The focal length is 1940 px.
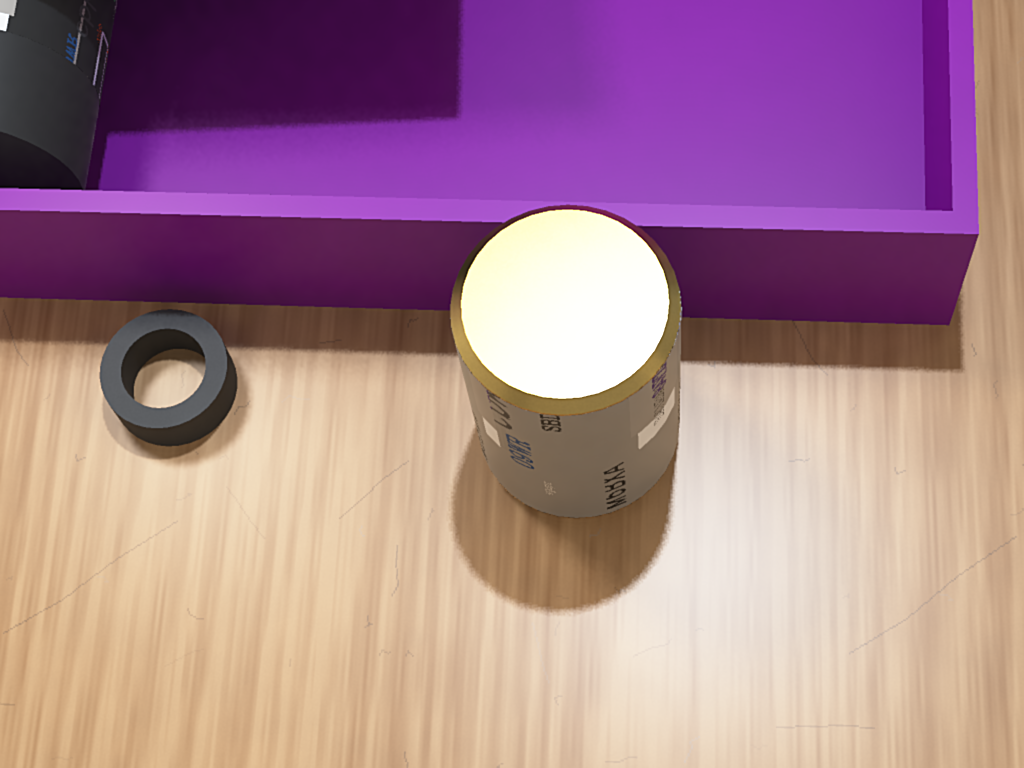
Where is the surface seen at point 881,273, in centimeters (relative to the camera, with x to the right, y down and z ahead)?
(13.1, -3.9, 68.7)

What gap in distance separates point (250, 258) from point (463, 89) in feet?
0.404

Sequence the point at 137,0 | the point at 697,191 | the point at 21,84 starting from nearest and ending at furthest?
the point at 21,84 → the point at 697,191 → the point at 137,0

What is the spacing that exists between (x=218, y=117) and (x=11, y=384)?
13.5cm

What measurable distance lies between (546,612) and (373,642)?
0.063 metres

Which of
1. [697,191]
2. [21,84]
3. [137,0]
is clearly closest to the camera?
[21,84]

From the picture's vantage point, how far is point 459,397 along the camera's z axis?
2.384 ft

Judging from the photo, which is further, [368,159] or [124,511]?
[368,159]

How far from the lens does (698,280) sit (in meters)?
0.702

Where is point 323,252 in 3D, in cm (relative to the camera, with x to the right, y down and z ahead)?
(-6.8, -4.8, 70.1)

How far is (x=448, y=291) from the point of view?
72.5 centimetres

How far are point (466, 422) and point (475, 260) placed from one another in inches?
4.39

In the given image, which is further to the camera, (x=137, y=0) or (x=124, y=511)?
(x=137, y=0)

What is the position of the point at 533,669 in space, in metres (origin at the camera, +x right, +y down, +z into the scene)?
(0.008, 0.101, 0.685)

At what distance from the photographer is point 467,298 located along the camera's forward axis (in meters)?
0.620

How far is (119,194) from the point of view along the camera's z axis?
68.5cm

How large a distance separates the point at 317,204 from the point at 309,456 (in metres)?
0.101

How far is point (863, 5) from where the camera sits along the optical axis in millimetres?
775

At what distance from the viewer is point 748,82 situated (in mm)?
766

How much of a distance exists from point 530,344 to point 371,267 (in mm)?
117

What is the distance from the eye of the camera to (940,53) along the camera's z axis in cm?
70.7

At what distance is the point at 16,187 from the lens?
28.70 inches
